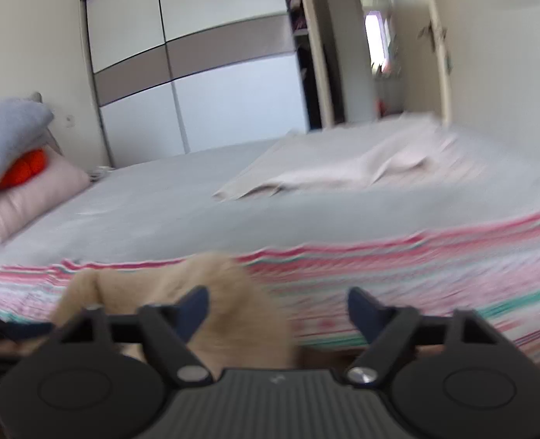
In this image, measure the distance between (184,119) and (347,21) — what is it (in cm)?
233.1

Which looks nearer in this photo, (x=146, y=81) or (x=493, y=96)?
(x=493, y=96)

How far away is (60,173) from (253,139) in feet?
3.971

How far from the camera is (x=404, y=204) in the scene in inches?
14.65

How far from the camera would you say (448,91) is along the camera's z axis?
4.452 ft

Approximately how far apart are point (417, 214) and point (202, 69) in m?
1.781

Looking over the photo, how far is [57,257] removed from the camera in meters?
0.438

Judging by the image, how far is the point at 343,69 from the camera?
115.24 inches

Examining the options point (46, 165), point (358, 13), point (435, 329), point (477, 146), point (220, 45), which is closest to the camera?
point (435, 329)

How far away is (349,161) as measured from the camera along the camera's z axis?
529 millimetres

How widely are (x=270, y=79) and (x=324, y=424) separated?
1.866 m

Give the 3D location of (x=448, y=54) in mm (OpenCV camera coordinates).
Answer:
(1032, -973, 1254)

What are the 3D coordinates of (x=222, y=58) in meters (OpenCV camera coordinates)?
(-0.312, -1.032, 1.644)

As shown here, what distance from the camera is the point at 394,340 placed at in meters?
0.069

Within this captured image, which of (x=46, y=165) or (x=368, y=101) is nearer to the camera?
(x=46, y=165)

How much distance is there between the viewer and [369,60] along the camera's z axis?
286.4 centimetres

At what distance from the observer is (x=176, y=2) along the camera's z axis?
1503 millimetres

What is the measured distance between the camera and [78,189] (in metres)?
0.978

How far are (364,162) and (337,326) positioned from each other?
375mm

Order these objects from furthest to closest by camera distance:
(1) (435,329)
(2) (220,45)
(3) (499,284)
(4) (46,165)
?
1. (2) (220,45)
2. (4) (46,165)
3. (3) (499,284)
4. (1) (435,329)

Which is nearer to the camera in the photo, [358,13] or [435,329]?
[435,329]

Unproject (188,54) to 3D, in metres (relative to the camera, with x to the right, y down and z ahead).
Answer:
(-0.547, -1.095, 1.655)

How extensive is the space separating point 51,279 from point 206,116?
1.657 metres
